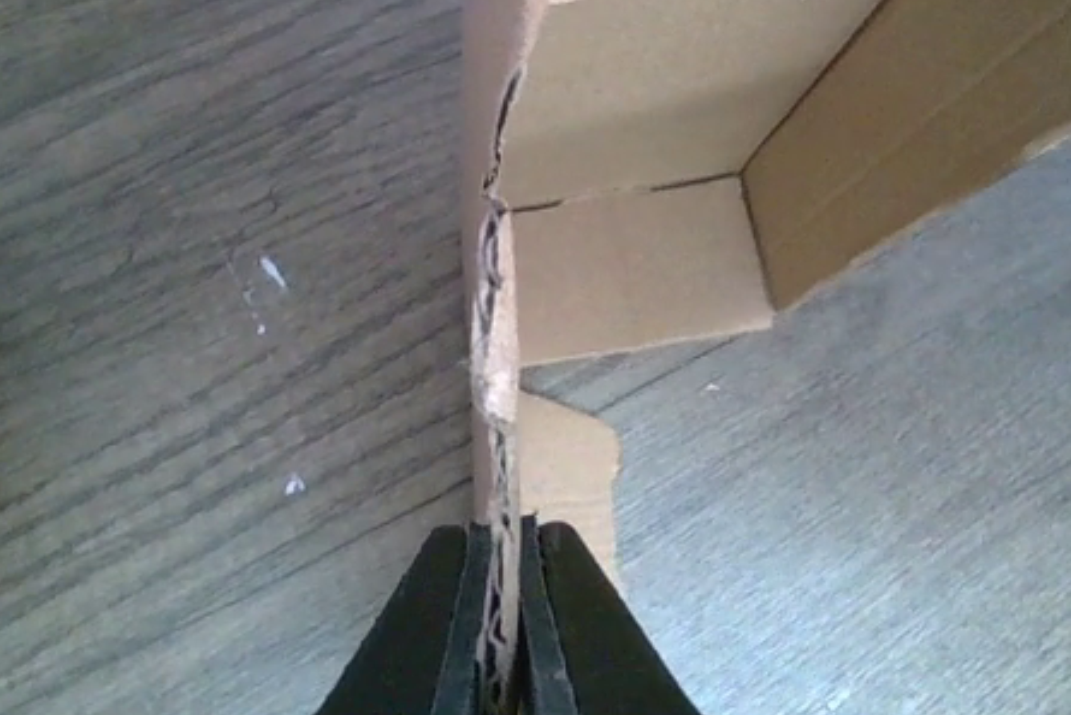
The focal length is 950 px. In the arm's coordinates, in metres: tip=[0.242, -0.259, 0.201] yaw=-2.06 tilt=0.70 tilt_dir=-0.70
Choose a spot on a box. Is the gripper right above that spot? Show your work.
Box: pixel (780, 51)
Going straight down, the gripper lands at: (504, 578)
Error right in the picture: about 0.074 m
Error up in the picture: about 0.097 m
Picture right, in the arm's axes = (cos(yaw), sin(yaw)) = (cos(-2.06), sin(-2.06)) = (-0.470, -0.883)
Picture up, in the arm's axes = (-sin(yaw), cos(yaw)) = (0.883, -0.470)
Move = error right * picture right + error up * picture up = 0.074 * (-0.470, -0.883) + 0.097 * (0.883, -0.470) = (0.051, -0.111) m
Goal = tip + move = (0.242, -0.259) + (0.051, -0.111) = (0.293, -0.370) m
Length of the move = sqrt(0.051^2 + (-0.111)^2) = 0.122 m
Lined up (within 0.02 m)? 0.122 >= 0.02, so no
